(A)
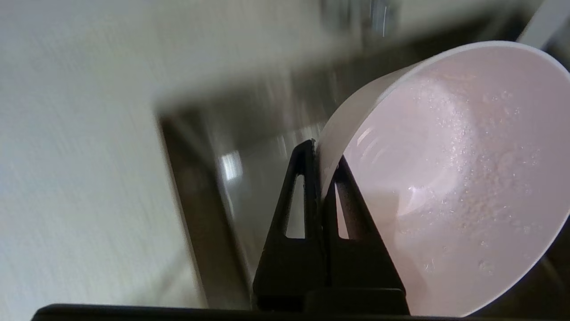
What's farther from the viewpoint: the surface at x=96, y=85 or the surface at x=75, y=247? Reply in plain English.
The surface at x=96, y=85 is farther.

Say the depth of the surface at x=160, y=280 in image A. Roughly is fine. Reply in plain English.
It's roughly 11 in from the lens.

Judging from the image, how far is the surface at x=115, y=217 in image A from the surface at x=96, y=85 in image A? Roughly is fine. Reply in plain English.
About 6 in, straight-line.

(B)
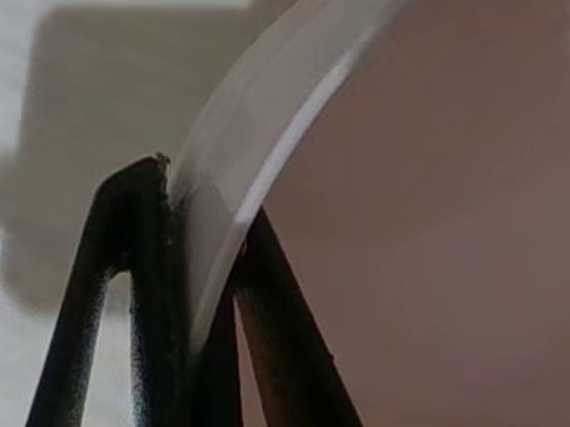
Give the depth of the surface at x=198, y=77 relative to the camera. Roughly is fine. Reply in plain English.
Looks like 7 in.

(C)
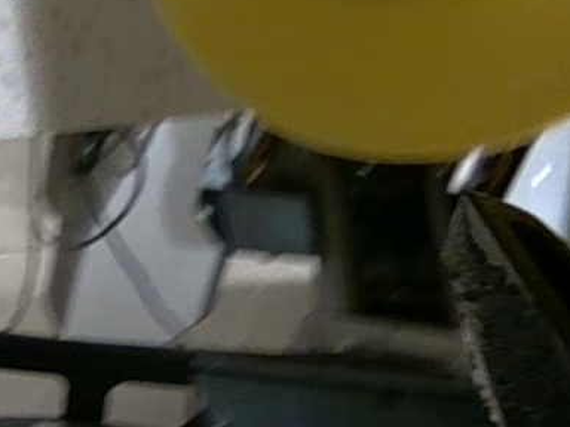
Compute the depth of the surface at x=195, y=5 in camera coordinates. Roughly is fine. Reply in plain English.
Close to 9 in.

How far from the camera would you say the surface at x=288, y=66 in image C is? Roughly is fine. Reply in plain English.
I'd estimate 9 in.

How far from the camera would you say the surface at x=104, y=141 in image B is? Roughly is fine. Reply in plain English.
Roughly 7 in.

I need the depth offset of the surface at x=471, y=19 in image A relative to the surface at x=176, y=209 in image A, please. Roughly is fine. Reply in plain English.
It's 4 in farther away.

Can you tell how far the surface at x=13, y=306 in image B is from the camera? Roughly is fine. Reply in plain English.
Roughly 7 in from the viewpoint.

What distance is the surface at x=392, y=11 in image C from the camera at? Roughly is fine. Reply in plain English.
Approximately 10 in.

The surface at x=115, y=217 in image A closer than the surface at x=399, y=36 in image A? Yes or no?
Yes

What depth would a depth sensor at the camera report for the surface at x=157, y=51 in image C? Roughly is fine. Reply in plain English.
I'd say 10 in.

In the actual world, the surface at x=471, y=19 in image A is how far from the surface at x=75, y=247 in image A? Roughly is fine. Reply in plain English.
About 22 in.

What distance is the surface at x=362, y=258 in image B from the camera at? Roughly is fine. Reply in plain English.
7 in from the camera.

